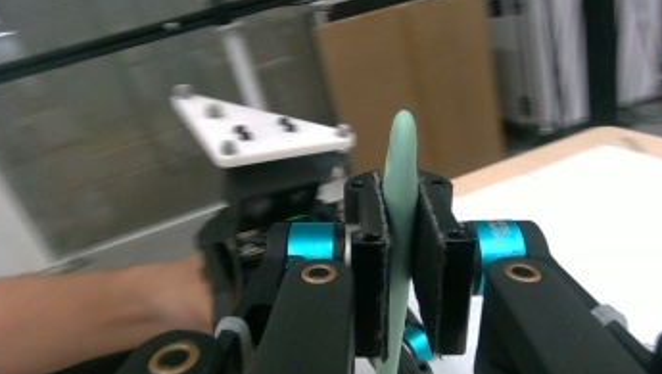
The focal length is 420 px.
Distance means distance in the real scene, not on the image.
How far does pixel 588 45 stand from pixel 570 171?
0.986 meters

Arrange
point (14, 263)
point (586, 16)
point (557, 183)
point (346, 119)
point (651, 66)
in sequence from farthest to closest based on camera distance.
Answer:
point (14, 263) > point (651, 66) > point (346, 119) > point (586, 16) > point (557, 183)

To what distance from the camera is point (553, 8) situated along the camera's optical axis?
5.627ft

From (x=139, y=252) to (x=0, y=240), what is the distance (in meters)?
0.737

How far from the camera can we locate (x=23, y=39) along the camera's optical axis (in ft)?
7.063

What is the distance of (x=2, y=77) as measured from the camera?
1.047m

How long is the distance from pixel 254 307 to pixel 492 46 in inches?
101.30

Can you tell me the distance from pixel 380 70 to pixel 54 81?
168.6 cm

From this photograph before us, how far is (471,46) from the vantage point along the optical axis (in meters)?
1.938

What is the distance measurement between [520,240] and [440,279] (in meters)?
0.019

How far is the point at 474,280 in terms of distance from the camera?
8.1 centimetres

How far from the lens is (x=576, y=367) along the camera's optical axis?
0.049 meters

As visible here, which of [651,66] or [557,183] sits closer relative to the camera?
[557,183]

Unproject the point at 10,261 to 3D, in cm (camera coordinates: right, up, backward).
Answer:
(-179.5, -42.1, -241.0)

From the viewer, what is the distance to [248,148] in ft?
0.623

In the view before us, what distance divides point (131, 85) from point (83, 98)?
25.2 cm

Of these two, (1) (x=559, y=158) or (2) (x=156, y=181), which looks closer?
(1) (x=559, y=158)

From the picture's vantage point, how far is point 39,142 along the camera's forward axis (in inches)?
90.02

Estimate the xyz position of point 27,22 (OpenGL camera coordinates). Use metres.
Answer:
(-1.497, 0.817, -2.134)

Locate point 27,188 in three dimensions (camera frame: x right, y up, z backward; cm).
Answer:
(-165.0, -1.1, -234.2)

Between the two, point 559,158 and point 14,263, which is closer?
point 559,158

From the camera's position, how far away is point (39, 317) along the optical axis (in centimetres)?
33.5

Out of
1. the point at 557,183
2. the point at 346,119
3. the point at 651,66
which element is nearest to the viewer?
the point at 557,183
